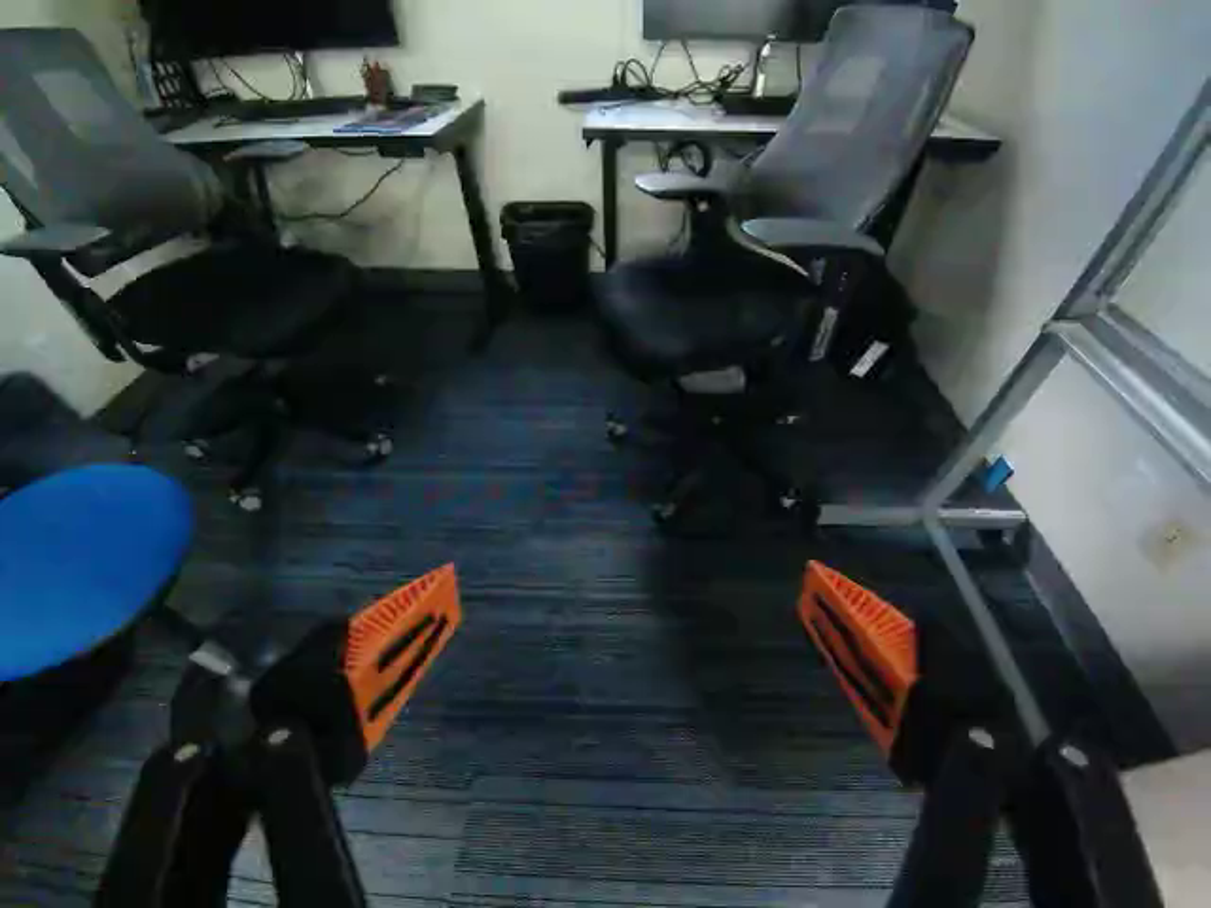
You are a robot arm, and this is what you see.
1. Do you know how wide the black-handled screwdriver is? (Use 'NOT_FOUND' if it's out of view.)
NOT_FOUND
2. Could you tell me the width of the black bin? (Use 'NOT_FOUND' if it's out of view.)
roughly 33 centimetres
